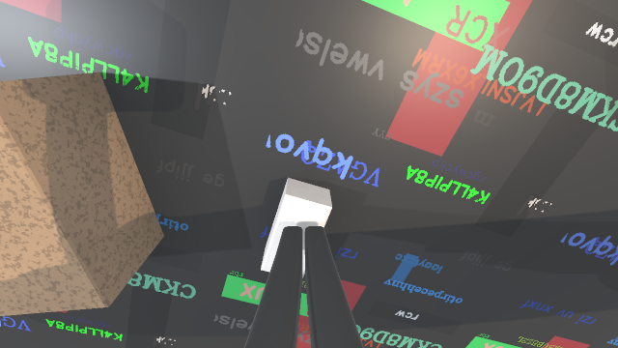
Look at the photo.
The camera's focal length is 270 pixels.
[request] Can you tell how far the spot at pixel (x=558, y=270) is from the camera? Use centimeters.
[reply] 18.0 centimeters
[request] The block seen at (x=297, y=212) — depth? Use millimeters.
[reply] 135 millimeters
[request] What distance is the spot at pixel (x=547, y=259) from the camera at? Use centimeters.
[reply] 17.7 centimeters
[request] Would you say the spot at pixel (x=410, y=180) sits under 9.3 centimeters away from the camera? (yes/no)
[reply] No
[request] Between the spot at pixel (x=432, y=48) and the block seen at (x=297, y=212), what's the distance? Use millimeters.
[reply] 99 millimeters
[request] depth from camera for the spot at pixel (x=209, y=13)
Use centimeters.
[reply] 11.9 centimeters
